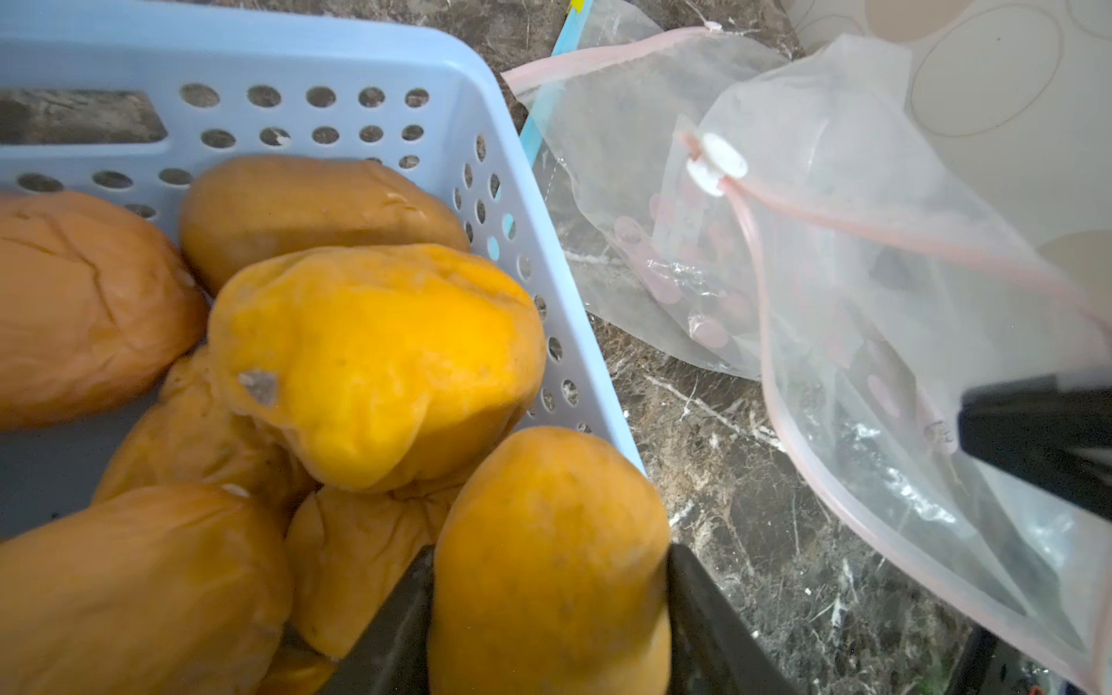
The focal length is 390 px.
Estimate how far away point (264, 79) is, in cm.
10.8
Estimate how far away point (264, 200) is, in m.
0.112
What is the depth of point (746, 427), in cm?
26.3
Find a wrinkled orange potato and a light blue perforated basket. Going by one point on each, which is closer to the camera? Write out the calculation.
Wrinkled orange potato: at (102, 300), depth ≈ 9.6 cm
Light blue perforated basket: at (395, 78), depth ≈ 12.4 cm
Comparison: 9.6 < 12.4
Answer: wrinkled orange potato
